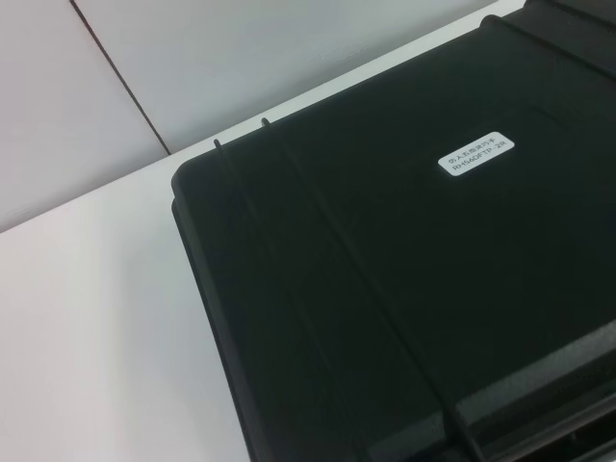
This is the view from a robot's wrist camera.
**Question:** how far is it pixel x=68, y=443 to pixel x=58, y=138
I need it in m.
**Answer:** Around 0.184 metres

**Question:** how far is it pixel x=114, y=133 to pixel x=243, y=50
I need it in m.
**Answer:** Around 0.101 metres

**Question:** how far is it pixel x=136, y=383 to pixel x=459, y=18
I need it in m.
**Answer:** Around 0.331 metres

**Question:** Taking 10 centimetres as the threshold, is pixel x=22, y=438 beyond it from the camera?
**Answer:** Yes

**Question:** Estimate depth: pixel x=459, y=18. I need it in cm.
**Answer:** Around 43.0 centimetres

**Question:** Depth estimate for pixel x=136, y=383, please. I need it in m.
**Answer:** Around 0.329 metres

